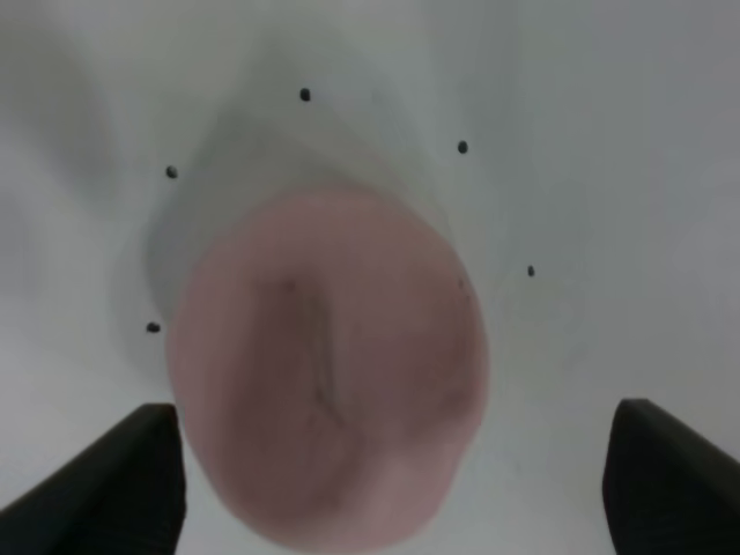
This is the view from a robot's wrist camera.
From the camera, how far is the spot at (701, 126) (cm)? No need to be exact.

Approx. 16 cm

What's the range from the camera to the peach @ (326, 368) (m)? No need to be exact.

Approx. 0.14 m

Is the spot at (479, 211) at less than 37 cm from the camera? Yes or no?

Yes

